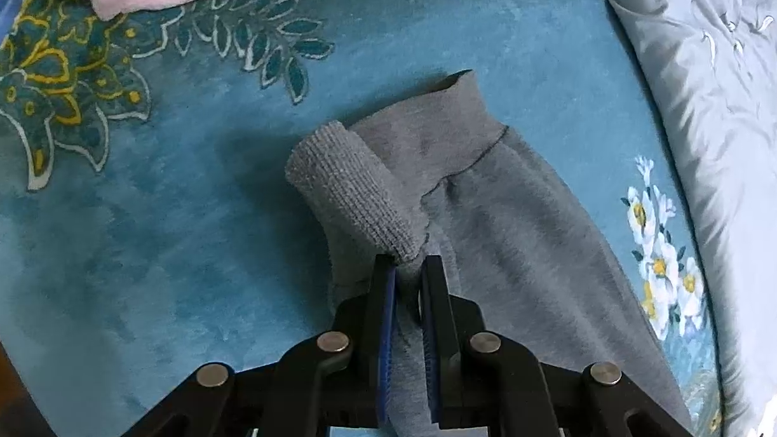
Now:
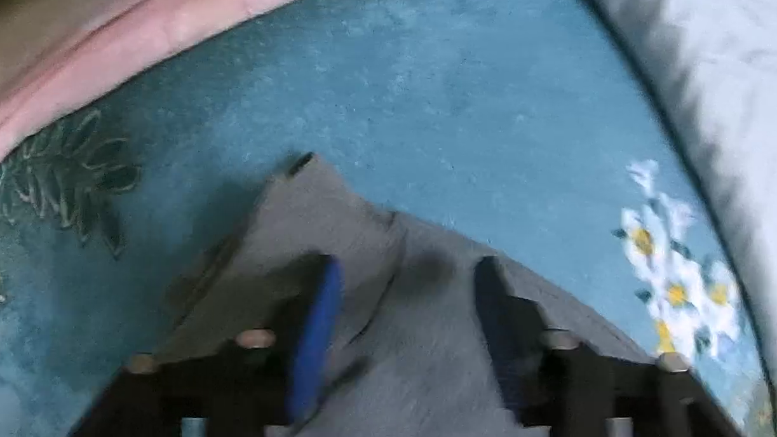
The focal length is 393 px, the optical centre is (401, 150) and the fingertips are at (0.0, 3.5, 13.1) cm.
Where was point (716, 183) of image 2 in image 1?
[696, 190]
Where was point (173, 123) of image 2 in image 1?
[361, 25]
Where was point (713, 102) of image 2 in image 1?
[699, 126]
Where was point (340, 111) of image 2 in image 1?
[471, 56]
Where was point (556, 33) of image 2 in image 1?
[602, 54]
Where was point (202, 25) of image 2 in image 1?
out of view
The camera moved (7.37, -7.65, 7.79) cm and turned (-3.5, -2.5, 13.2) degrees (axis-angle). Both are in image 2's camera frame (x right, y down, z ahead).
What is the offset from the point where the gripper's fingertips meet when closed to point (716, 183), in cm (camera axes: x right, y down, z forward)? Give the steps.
Same point in image 1: (696, 190)
Lens distortion: too large to triangulate
Depth ~ 23.2 cm
Right of the camera ~ 24.6 cm
Down from the camera ~ 2.6 cm
Offset = (right, down, depth) - fingertips = (24.6, 2.6, 23.2) - (0.0, 3.5, 13.1) = (24.6, -0.9, 10.1) cm
Would closing now pinch that exact spot? no
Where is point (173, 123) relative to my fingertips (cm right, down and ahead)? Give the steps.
Same point in image 1: (361, 25)
Lens distortion: too large to triangulate
Depth ~ 16.5 cm
Right of the camera ~ -11.0 cm
Down from the camera ~ -1.3 cm
Offset = (right, down, depth) - fingertips = (-11.0, -1.3, 16.5) - (0.0, 3.5, 13.1) = (-11.0, -4.8, 3.4) cm
Would closing now pinch that exact spot? no
